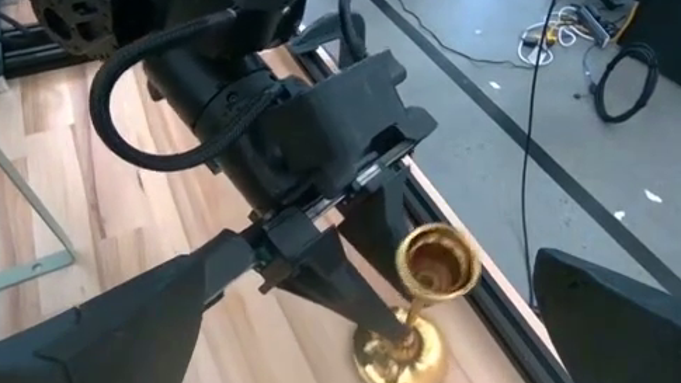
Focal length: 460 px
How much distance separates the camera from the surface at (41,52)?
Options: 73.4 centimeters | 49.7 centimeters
49.7 centimeters
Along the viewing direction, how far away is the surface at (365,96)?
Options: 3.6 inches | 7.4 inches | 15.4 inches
7.4 inches
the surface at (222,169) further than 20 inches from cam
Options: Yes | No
No
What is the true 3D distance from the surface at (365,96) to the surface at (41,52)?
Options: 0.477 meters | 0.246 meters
0.477 meters
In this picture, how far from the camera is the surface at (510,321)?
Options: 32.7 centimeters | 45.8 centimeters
32.7 centimeters
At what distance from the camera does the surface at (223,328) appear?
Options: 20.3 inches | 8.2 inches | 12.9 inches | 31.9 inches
12.9 inches
